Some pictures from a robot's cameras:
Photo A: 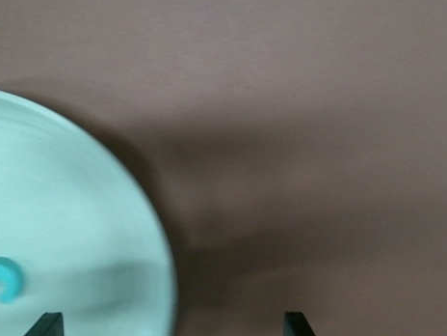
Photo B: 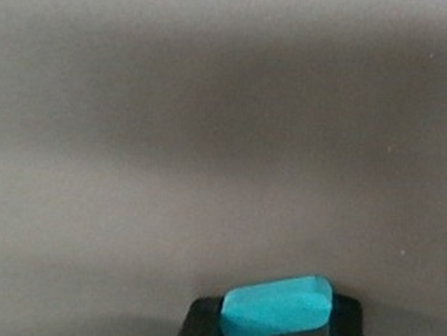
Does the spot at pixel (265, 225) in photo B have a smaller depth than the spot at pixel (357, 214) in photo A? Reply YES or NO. YES
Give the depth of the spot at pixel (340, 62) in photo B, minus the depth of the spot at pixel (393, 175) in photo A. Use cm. -6
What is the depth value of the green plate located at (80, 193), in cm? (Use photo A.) 19
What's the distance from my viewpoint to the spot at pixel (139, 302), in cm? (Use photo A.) 19
